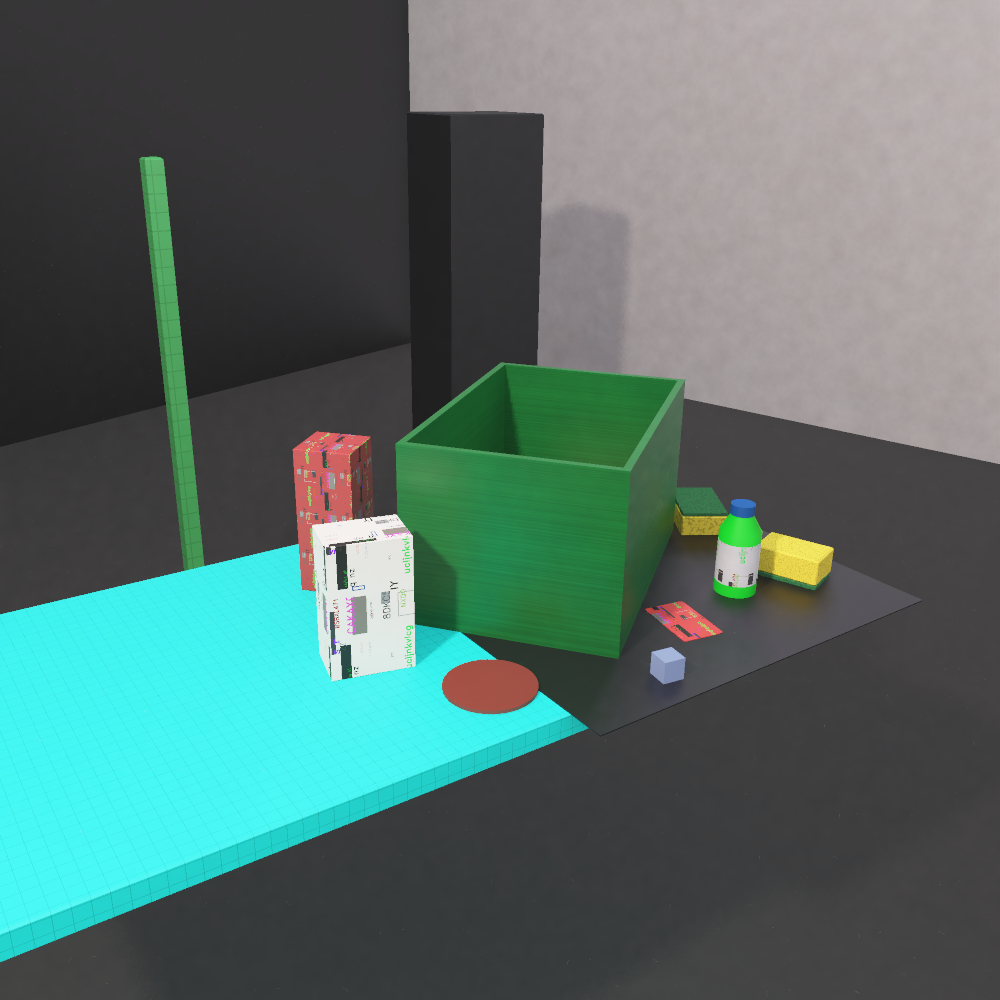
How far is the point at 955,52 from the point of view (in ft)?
12.327

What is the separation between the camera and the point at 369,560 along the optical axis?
107.3 centimetres

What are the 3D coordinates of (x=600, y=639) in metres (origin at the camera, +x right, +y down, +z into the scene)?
(0.111, 0.153, 1.155)

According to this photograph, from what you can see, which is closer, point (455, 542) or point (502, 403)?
point (455, 542)

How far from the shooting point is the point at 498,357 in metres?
3.094

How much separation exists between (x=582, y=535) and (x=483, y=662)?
0.575ft

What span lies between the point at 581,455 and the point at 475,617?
38.0 cm

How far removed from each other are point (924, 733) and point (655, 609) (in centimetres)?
139.8

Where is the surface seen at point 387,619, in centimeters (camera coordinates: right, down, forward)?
(-11.8, 12.6, 110.5)

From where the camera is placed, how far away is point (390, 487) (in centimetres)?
374.5

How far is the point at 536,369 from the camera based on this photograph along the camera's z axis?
146.2 centimetres

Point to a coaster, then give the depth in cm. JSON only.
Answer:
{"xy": [490, 686], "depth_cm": 109.3}

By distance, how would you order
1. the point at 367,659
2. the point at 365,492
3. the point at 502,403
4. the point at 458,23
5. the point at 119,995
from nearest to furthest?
the point at 367,659
the point at 365,492
the point at 502,403
the point at 119,995
the point at 458,23

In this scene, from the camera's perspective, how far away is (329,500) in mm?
1249

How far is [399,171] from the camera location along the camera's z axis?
542.5cm

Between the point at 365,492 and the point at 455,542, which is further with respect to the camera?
the point at 365,492

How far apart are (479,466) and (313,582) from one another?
0.302 metres

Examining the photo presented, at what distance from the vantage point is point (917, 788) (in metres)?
2.179
